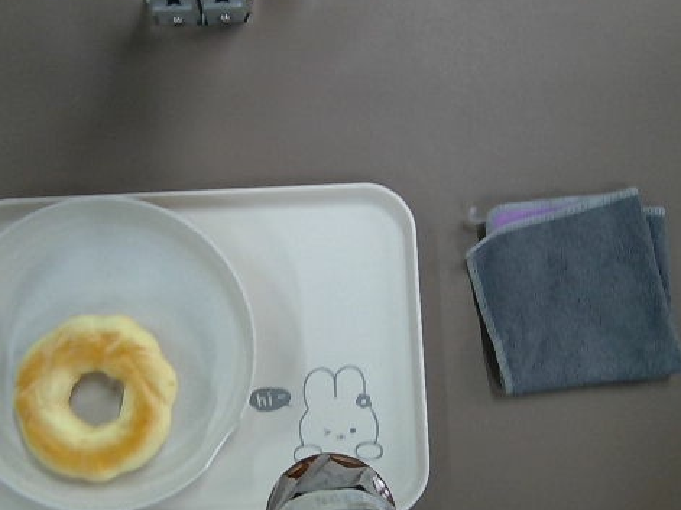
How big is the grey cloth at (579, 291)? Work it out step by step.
Real span ~ 13.2 cm
Edge pixels: (477, 305), (668, 280)
Apparent span = sqrt((668 - 477)**2 + (305 - 280)**2) = 193 px
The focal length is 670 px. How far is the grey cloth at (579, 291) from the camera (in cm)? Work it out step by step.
Distance from the camera = focal length * real span / apparent span = 670 * 13.2 / 193 = 45.8 cm
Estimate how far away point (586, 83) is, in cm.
47.3
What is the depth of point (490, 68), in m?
0.473
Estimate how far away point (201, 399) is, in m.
0.450
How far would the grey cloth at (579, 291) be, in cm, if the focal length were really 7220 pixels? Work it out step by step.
Distance from the camera = focal length * real span / apparent span = 7220 * 13.2 / 193 = 493.8 cm
